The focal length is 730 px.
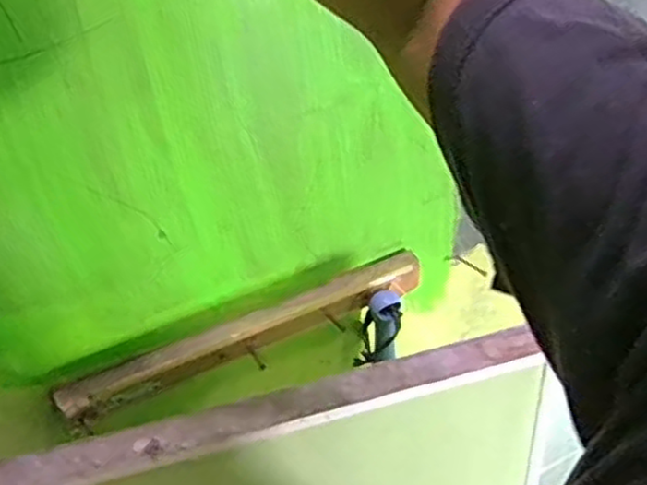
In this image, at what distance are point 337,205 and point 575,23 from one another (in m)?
0.440

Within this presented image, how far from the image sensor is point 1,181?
54.4 cm

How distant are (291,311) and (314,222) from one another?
9.8 centimetres

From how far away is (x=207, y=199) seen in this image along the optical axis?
2.121 feet

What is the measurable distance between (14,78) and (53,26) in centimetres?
4.8

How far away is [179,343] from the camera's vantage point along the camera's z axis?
2.338 ft

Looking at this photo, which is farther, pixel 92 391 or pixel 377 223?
pixel 377 223

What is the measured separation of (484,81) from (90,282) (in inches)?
17.50

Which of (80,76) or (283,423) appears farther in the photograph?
(283,423)

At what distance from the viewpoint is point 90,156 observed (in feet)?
1.872

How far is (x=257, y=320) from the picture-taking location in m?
0.741

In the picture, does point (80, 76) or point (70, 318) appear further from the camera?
point (70, 318)

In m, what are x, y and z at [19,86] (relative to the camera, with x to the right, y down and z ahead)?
(-0.219, -0.113, 0.516)

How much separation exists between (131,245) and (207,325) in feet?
0.438

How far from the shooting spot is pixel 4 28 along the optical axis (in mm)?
490

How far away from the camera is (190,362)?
2.347 feet

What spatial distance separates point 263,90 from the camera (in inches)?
24.18

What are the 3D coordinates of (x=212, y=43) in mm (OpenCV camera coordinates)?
(-87, -156, 568)

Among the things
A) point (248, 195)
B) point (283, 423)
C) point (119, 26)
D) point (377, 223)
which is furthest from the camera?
point (377, 223)

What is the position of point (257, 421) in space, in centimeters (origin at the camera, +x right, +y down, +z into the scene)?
(-5.4, 14.8, 59.9)

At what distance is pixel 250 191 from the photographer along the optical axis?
2.177 feet

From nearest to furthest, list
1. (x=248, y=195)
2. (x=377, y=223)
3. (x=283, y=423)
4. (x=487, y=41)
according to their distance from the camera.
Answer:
(x=487, y=41)
(x=283, y=423)
(x=248, y=195)
(x=377, y=223)

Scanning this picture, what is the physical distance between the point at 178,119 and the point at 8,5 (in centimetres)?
15.6
